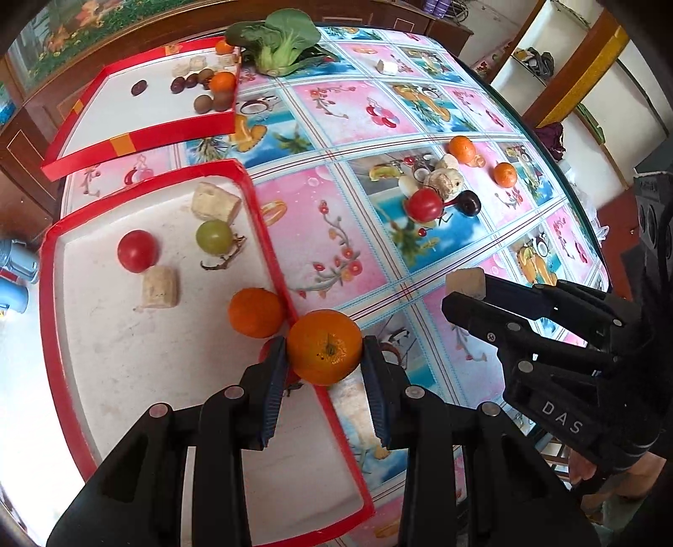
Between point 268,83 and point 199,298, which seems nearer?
point 199,298

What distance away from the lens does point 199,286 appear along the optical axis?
17.6 centimetres

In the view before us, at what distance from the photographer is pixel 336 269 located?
8.11 inches

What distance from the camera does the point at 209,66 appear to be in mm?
265

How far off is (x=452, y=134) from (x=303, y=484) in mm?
430

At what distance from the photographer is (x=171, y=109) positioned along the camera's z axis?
22.7cm

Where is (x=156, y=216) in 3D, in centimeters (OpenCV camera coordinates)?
(-14.4, -5.1, 18.6)

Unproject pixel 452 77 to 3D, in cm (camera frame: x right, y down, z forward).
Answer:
(27.5, -42.4, 37.9)

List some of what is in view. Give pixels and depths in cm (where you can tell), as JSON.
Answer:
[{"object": "leafy green vegetable", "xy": [277, 38]}, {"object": "green grape", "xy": [214, 237], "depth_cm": 17.1}, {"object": "tomato", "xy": [137, 250], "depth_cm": 14.9}]

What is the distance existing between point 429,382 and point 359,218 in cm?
15.3

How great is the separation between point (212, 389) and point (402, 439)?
0.140m

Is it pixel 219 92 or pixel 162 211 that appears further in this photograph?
pixel 219 92

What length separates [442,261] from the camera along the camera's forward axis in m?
0.225

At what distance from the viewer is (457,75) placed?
1.279 feet

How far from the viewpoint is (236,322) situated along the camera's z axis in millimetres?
153

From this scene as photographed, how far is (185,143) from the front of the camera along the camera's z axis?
221 mm

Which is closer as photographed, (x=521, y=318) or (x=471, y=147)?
(x=521, y=318)

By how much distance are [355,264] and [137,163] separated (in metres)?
0.251
